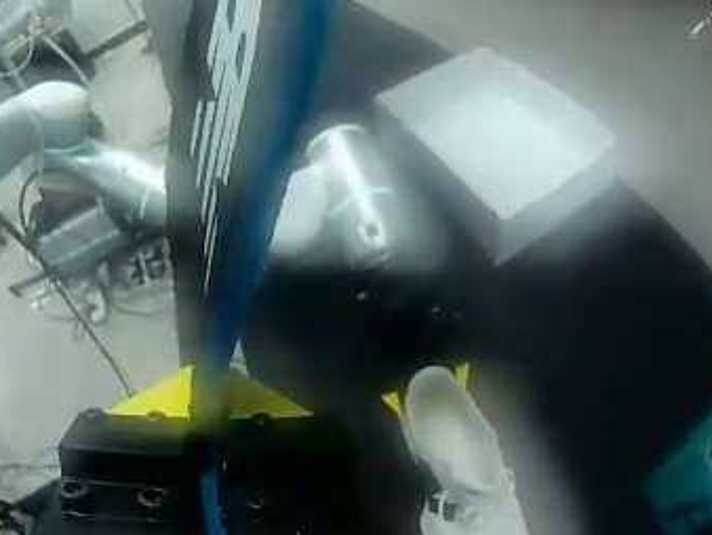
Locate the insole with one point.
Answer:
(251, 78)

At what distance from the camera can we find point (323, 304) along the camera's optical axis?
68.4 cm

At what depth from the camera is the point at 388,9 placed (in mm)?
2866

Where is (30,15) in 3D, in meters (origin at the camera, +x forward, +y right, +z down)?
(1.116, -1.149, -0.934)

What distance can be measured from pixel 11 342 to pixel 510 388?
2.250m

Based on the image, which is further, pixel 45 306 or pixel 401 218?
pixel 45 306

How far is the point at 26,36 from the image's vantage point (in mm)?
2868

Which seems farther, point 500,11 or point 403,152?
point 500,11

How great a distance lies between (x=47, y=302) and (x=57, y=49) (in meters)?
2.908

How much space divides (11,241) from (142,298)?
1360 mm

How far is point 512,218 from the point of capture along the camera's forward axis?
0.581 meters

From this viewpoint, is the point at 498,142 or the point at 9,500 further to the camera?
the point at 9,500

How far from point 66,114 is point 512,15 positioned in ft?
9.332

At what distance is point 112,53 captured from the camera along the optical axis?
3.759 m

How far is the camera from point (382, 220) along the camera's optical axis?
0.552 metres

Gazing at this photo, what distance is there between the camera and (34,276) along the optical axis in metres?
1.893

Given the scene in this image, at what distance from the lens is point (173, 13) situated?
169.8cm

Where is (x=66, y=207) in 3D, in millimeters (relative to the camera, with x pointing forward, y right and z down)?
(1667, -1279, -250)
